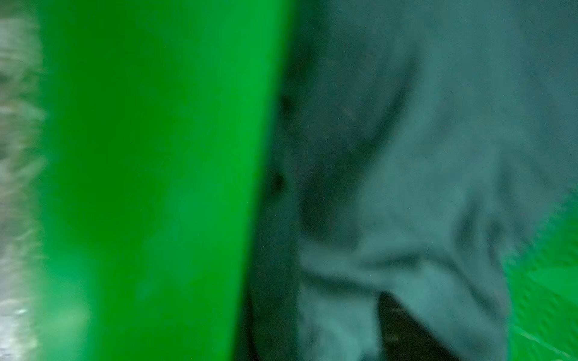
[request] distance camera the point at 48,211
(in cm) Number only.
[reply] 7.8
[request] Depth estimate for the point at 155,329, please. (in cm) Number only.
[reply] 7.0
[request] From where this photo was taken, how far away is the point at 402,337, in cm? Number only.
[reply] 8.0
